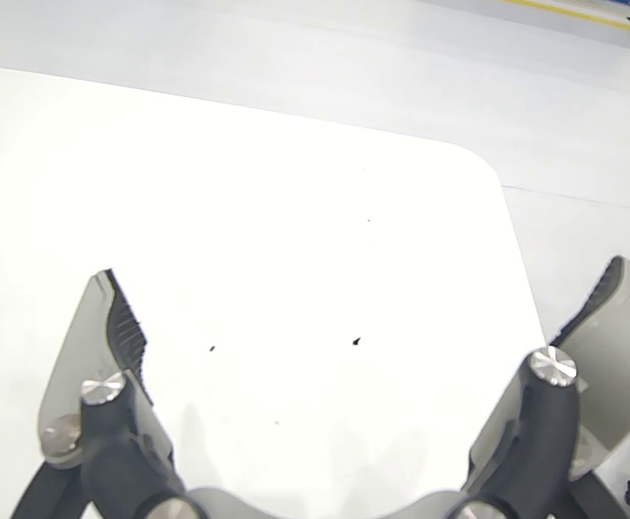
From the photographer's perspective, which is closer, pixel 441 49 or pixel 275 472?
pixel 275 472

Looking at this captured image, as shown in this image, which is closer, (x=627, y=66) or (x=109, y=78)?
(x=109, y=78)

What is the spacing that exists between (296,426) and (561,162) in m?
1.634

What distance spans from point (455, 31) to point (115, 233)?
2222 millimetres

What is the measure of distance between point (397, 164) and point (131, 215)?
23.5 cm

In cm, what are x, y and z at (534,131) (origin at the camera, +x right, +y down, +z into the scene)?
(86.5, -51.3, 159.2)

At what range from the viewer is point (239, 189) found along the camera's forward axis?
13.79 inches

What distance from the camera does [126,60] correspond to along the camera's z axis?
1.515 m

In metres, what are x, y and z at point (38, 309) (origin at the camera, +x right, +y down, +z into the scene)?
(-0.174, 0.031, 0.267)

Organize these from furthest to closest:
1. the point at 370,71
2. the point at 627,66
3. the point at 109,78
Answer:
the point at 627,66, the point at 370,71, the point at 109,78

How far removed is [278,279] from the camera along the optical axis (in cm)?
30.2

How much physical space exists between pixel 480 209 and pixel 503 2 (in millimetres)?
2656

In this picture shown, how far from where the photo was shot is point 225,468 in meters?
0.226

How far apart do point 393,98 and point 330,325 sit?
1498 mm

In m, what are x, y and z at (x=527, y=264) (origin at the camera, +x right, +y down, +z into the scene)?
(0.611, 0.015, 1.189)

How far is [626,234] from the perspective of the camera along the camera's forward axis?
1313mm

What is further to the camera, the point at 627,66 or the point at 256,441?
the point at 627,66

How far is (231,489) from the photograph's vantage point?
220mm

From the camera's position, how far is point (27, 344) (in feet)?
0.831

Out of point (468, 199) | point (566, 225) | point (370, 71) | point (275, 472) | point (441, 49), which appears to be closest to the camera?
point (275, 472)

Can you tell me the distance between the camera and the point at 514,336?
295 millimetres

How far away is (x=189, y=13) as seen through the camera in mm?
1771

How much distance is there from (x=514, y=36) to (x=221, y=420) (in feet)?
8.218
